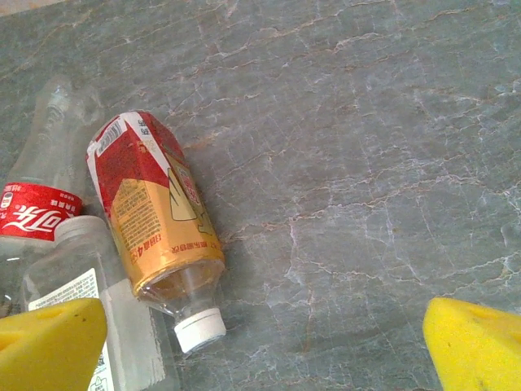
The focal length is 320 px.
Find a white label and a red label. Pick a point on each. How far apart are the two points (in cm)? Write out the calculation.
White label: pixel (82, 287), depth ≈ 22.4 cm
Red label: pixel (33, 208), depth ≈ 26.4 cm
Difference in the image plane ≈ 8.4 cm
Depth difference = 26.4 − 22.4 = 4.0 cm
Distance = √(difference in the image plane² + depth difference²) = √(8.4² + 4.0²) = 9.3 cm
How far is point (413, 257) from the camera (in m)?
0.211
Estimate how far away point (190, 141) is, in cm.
30.4
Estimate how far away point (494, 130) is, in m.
0.222
